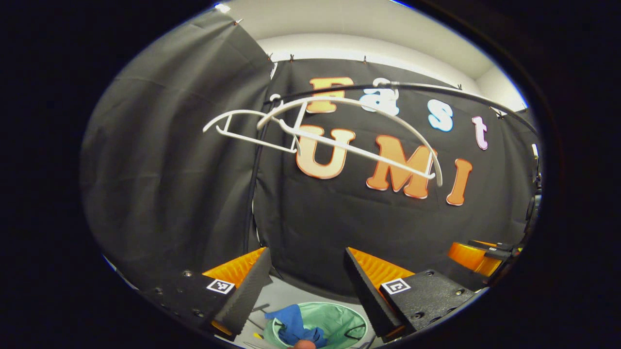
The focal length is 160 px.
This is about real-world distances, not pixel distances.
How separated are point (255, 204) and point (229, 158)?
36.5 cm

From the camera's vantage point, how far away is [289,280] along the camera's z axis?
3.295ft

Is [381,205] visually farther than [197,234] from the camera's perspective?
Yes

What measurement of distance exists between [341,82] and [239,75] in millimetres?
599

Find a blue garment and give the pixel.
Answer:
(294, 326)

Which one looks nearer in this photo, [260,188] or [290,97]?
[290,97]

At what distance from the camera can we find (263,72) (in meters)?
0.793

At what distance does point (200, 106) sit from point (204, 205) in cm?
52.2

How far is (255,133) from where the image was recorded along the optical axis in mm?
907

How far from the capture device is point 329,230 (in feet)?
2.786

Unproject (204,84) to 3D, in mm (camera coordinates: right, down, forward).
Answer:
(-456, -459, 437)

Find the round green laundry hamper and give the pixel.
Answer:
(344,323)

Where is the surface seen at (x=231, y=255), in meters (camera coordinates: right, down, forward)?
(-0.514, 0.591, 0.811)

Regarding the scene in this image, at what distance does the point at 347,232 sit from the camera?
815 millimetres

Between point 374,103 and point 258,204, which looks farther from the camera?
point 258,204

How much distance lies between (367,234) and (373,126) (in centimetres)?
67.9

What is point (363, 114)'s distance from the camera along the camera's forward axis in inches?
29.55

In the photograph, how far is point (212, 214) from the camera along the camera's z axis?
675 mm

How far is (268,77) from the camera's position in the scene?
0.864 meters

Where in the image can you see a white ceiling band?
[368, 33]

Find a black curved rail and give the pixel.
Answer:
(436, 88)
